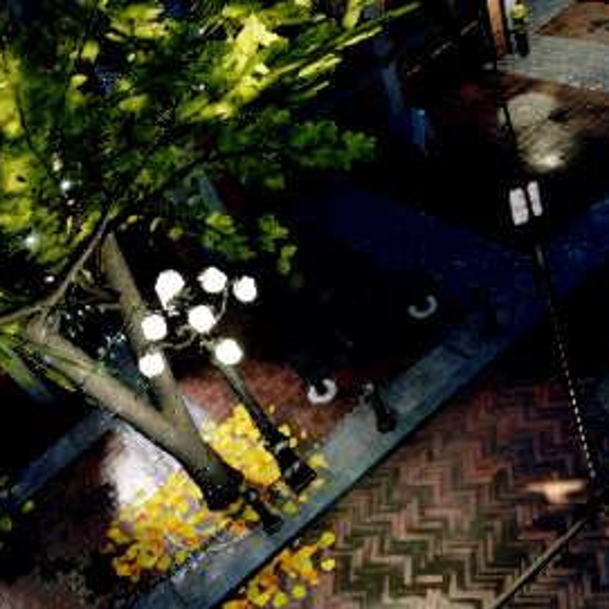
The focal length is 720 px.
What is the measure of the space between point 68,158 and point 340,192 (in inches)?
364

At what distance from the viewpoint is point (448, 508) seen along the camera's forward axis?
841 cm

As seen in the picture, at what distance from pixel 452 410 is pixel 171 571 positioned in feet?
13.6

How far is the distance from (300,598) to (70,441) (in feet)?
17.1

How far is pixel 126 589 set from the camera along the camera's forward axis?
9.02 metres

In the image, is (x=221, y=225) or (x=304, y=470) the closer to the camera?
(x=221, y=225)

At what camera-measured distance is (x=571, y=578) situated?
24.0 ft

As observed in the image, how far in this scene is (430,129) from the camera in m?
13.5

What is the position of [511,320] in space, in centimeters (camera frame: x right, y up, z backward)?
(282, -28, -1006)

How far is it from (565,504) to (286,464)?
330 centimetres

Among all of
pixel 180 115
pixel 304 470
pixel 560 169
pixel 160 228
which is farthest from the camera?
pixel 160 228

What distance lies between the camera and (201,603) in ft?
27.7

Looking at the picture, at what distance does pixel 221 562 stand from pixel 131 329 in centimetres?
324

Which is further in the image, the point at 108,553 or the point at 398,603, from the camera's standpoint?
the point at 108,553

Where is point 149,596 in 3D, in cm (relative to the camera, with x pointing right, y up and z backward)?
(-202, -379, -880)

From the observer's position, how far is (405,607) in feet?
25.2

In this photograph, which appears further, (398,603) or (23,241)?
(398,603)

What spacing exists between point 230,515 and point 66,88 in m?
6.08

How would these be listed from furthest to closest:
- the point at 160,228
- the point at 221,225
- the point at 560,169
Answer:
the point at 160,228 > the point at 560,169 > the point at 221,225

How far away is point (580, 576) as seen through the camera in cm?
731

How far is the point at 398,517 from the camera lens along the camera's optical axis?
8.55 meters

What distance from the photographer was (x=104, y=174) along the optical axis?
5.36 metres

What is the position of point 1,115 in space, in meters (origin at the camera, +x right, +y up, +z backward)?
(-1.95, 1.17, -4.73)
